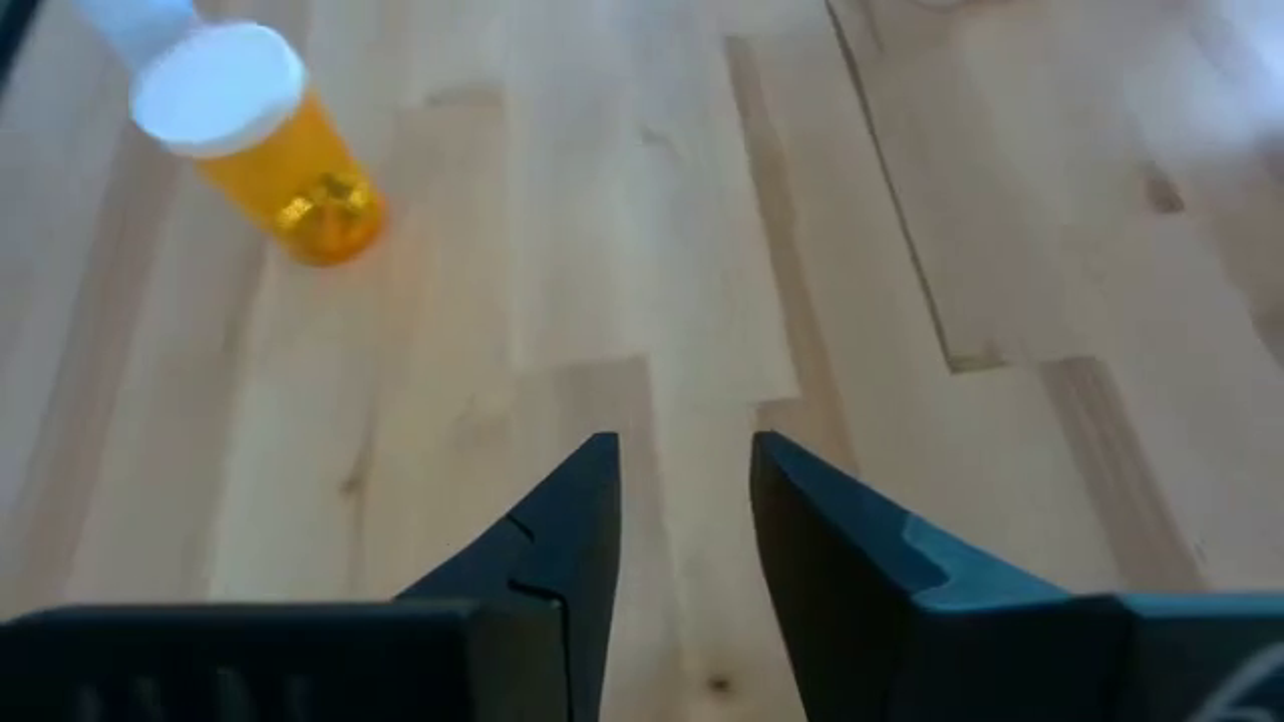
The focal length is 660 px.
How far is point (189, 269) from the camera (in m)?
0.237
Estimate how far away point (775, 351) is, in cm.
19.9
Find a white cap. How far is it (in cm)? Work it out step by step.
Position in the image: (215, 93)
Edges: (156, 137), (286, 42)
Size in the image = sqrt((286 - 156)^2 + (137 - 42)^2) = 161 px
Actual size ≈ 4.3 cm
Distance = focal length * actual size / size in the image = 660 * 4.3 / 161 = 17.6 cm
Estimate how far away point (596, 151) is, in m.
0.240
